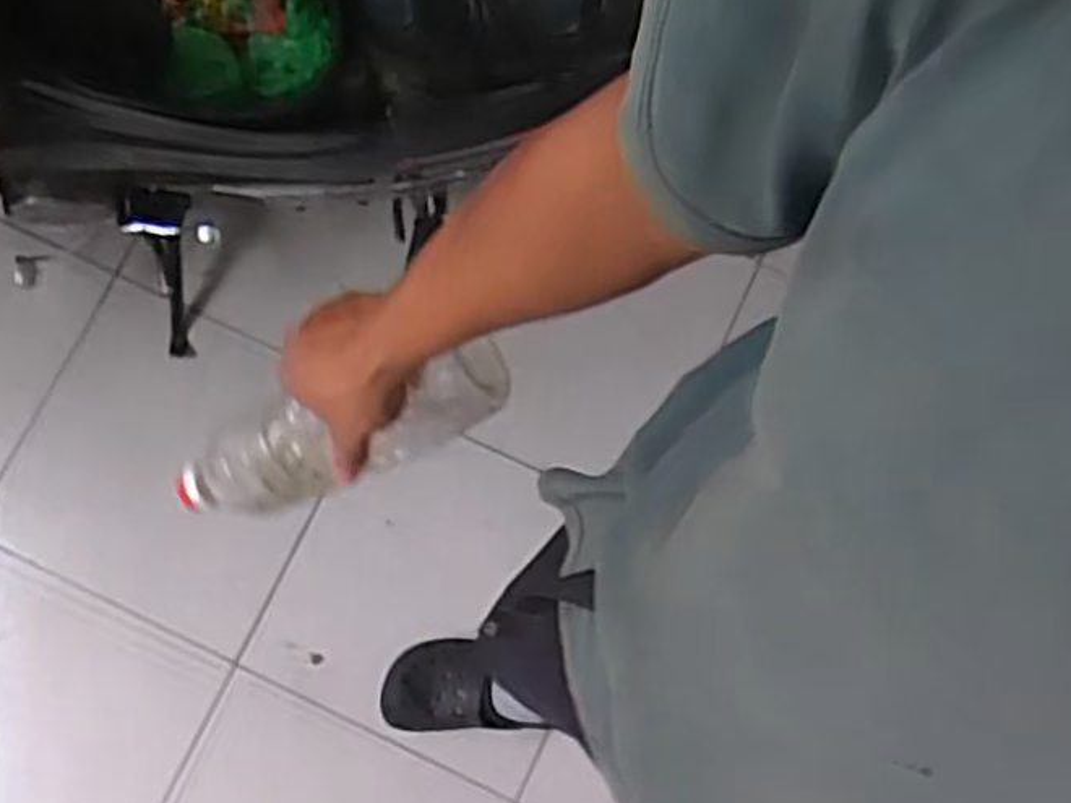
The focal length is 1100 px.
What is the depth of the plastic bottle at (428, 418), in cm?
77.2
